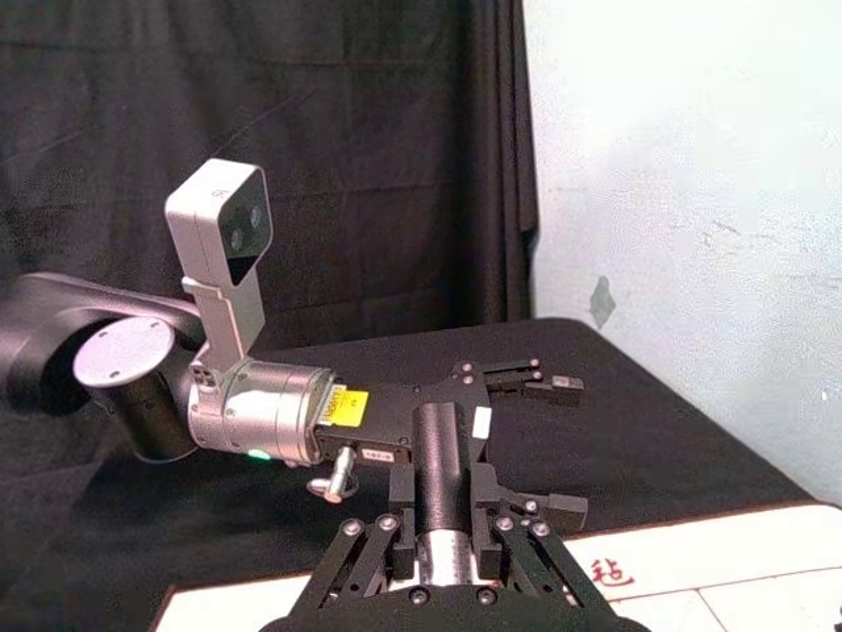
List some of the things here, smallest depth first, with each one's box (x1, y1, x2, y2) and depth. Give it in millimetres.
1. white paper sheet: [157, 504, 842, 632], 336 mm
2. black curtain: [0, 0, 537, 594], 861 mm

